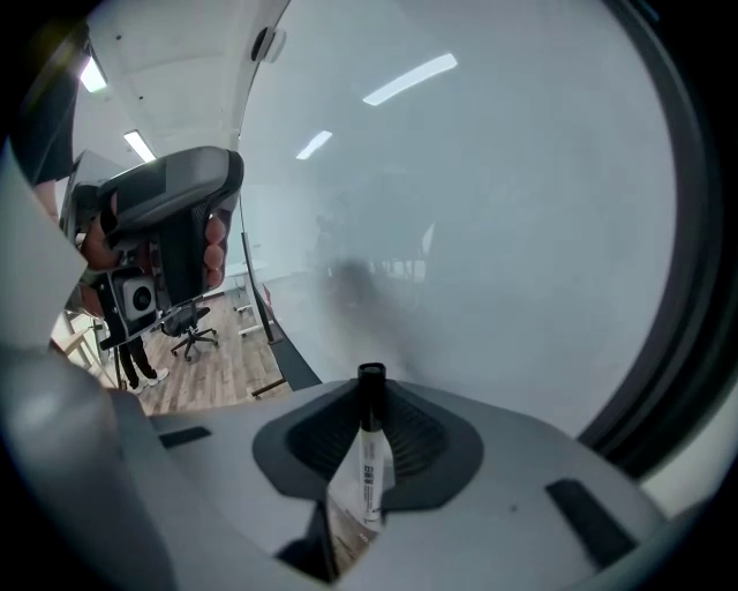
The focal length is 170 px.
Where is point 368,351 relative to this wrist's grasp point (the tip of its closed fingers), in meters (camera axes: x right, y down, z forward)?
(0.004, 0.005, 0.064)

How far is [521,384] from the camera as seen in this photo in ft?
0.226

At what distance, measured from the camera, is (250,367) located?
58.59 inches

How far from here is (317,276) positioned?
208mm

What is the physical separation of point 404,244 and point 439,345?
0.068 meters

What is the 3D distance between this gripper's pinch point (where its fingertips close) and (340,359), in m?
0.134

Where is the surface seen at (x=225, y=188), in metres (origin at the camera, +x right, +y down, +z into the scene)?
(-0.075, -0.055, 0.066)

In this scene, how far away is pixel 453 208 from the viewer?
73 millimetres

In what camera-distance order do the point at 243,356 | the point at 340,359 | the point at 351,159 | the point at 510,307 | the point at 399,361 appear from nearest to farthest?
the point at 510,307
the point at 351,159
the point at 399,361
the point at 340,359
the point at 243,356

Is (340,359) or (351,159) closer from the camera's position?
(351,159)

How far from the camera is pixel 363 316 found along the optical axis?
159 mm

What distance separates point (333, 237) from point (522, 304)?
15.2 cm

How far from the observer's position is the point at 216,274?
0.336ft

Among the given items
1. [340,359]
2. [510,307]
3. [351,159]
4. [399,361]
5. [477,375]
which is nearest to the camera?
[510,307]

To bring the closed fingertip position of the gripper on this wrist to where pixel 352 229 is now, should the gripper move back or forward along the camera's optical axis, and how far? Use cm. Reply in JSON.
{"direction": "forward", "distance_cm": 2.8}

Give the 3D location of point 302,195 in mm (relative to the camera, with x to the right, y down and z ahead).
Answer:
(-82, -118, 183)

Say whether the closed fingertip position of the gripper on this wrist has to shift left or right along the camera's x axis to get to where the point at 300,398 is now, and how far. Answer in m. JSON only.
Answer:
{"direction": "left", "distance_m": 0.029}

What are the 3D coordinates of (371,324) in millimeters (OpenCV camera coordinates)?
(1, 27, 153)

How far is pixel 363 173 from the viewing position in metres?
0.107

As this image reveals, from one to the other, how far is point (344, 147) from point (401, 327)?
0.481 feet

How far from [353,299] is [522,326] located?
0.433 feet

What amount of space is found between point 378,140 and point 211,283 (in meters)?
0.156

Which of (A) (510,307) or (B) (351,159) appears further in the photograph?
(B) (351,159)

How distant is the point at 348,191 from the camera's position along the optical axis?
12.4 cm

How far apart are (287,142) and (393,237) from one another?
0.762 ft

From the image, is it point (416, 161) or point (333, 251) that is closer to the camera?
point (416, 161)

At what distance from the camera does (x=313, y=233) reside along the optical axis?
188mm
